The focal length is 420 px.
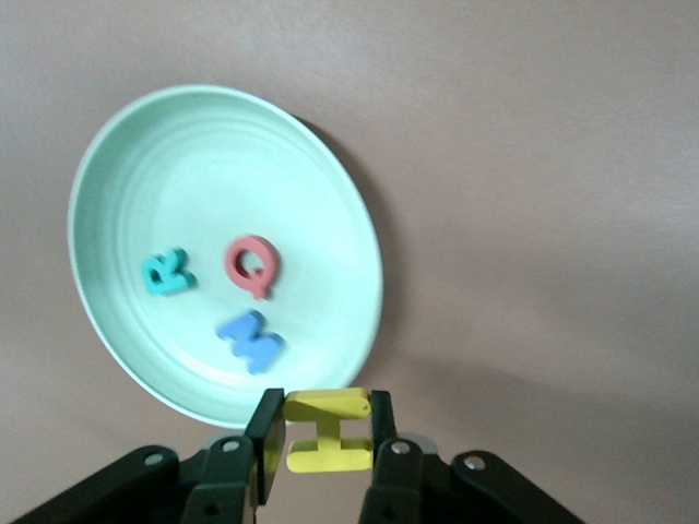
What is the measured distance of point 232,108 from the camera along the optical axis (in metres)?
0.224

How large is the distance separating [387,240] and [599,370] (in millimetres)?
133

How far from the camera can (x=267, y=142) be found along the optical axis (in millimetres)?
233

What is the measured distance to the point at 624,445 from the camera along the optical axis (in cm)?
23.1

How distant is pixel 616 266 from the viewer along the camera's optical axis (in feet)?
0.687

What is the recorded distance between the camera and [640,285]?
20.9 cm

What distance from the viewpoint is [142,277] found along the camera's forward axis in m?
0.275

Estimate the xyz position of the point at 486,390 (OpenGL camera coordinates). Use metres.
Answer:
(0.077, -0.071, -0.243)

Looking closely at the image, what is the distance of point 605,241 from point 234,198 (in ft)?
0.662

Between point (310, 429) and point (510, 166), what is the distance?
0.186m

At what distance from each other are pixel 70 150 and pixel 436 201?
0.241 metres

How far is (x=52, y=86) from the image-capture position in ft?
0.882

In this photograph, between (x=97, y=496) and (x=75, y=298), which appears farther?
(x=75, y=298)

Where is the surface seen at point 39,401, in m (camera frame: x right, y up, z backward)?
(-0.259, -0.112, -0.348)

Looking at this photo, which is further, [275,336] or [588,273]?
[275,336]

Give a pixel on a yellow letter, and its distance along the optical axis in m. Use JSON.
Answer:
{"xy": [326, 429], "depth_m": 0.144}

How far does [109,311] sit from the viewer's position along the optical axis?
0.915 feet

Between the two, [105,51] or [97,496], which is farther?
[105,51]
